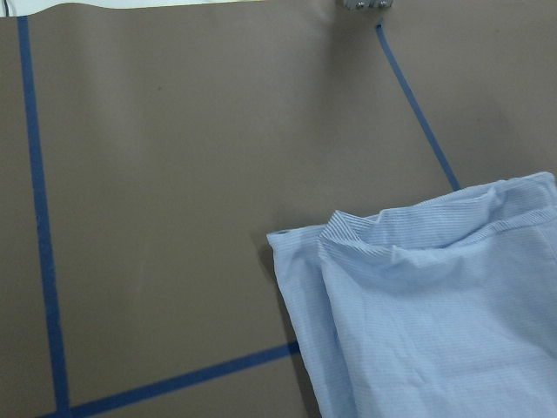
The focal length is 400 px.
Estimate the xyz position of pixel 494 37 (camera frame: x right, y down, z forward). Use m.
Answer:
(0.294, -0.238, 0.550)

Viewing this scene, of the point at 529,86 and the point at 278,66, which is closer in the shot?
the point at 278,66

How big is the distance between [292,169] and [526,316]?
258 millimetres

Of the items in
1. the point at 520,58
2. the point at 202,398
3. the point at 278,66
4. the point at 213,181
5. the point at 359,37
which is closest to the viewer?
the point at 202,398

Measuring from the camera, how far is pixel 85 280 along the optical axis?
325 mm

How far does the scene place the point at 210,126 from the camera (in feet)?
1.335

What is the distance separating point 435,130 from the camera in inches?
18.10

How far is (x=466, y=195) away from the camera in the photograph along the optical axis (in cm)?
41.6

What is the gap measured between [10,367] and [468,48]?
60.0cm

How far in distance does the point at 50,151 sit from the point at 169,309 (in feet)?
0.597

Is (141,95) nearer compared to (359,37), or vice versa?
(141,95)

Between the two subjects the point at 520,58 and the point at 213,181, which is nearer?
the point at 213,181

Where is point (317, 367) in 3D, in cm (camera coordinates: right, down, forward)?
(3.1, 12.7, 32.8)

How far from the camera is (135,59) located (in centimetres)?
42.4

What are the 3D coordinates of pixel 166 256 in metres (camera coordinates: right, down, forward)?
(-0.096, 0.038, 0.345)

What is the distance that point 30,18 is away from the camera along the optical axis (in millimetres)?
420

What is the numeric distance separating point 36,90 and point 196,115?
0.152 meters

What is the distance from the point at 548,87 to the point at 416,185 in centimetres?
26.9

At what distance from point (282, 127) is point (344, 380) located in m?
0.249

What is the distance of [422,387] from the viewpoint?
0.336m

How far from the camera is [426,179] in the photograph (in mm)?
429

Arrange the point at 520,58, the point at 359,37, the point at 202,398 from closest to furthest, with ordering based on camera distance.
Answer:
the point at 202,398
the point at 359,37
the point at 520,58

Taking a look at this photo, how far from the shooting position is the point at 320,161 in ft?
1.357
